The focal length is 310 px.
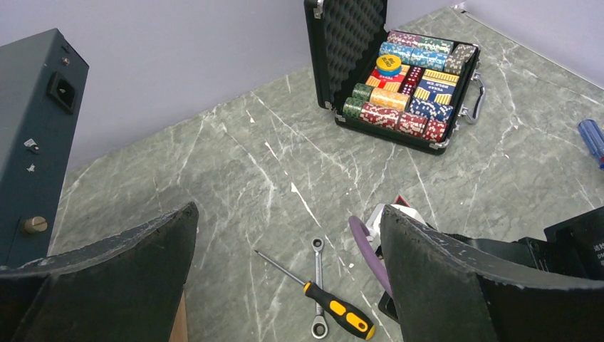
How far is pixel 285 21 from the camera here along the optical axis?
62.4cm

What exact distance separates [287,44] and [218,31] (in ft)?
0.507

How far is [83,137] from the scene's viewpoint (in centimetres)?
60.2

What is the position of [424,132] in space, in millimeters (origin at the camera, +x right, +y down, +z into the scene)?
(211, -68, 523)

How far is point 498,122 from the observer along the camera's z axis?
562mm

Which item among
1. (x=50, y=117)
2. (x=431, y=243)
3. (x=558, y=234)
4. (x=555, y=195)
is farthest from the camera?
(x=555, y=195)

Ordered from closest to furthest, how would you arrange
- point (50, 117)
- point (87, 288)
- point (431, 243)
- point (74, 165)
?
point (87, 288)
point (431, 243)
point (50, 117)
point (74, 165)

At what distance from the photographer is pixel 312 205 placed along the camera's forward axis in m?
0.513

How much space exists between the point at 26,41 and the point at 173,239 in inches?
11.45

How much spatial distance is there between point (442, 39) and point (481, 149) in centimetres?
27.4

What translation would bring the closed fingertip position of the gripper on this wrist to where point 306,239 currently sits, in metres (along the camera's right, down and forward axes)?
(0.015, 0.085, 0.331)

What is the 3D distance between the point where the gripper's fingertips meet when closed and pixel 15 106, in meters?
0.223

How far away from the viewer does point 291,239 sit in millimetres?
483

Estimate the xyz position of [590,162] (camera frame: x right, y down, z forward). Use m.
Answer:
(0.469, -0.016, 0.494)

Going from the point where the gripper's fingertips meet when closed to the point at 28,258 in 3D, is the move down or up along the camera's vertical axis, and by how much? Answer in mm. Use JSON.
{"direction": "down", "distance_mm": 33}

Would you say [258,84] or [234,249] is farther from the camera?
[258,84]

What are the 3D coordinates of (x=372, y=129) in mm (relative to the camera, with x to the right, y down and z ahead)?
(130, -80, 564)

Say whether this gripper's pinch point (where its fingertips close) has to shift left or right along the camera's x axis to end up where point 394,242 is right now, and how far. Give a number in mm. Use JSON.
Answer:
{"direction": "right", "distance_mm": 44}

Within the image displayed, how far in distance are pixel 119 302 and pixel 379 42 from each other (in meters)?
0.708

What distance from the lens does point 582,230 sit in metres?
0.197

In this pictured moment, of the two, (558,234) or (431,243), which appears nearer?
(431,243)

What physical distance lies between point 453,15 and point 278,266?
0.749 metres

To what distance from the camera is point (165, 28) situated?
1.737 ft

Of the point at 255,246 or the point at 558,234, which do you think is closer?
the point at 558,234

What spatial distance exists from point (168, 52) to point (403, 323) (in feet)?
1.957

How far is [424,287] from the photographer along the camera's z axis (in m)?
0.095

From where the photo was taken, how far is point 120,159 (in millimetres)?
625
